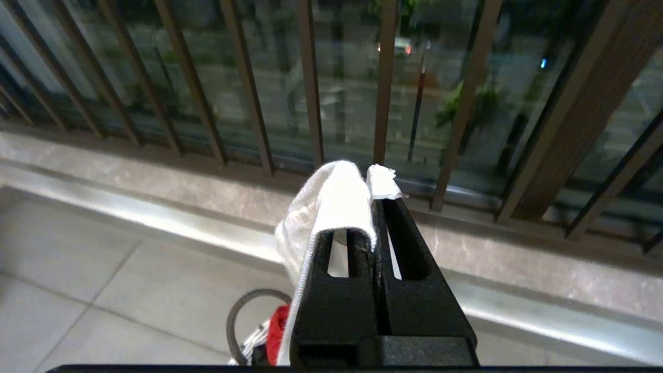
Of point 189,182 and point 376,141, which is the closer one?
point 376,141

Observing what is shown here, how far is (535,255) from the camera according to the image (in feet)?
2.231

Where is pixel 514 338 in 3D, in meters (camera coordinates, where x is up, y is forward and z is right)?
(-0.372, 0.819, 0.447)

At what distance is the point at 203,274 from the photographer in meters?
1.010

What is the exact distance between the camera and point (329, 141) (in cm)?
70.9

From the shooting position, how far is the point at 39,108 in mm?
979

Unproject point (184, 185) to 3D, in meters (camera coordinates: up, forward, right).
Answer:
(0.008, 0.875, -0.390)

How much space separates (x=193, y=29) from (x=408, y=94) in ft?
1.326

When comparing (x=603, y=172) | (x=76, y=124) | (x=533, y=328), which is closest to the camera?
(x=603, y=172)

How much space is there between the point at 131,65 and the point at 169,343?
69.4cm

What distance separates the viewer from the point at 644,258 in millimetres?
611

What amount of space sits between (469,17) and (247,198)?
60.7cm

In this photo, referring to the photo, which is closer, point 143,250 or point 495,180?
point 495,180

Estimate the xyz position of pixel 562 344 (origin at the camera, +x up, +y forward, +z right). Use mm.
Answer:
(-367, 775, 536)

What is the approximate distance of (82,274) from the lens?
40.65 inches

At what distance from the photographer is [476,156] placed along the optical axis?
0.641 m

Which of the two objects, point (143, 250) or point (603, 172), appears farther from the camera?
point (143, 250)

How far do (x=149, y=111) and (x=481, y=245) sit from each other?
2.733ft

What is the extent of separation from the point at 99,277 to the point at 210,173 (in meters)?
0.520

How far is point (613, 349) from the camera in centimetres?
73.1

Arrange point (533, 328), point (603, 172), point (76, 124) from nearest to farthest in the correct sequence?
point (603, 172) → point (533, 328) → point (76, 124)

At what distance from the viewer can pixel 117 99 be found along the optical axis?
0.799 meters

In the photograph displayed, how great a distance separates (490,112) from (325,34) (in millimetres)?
301
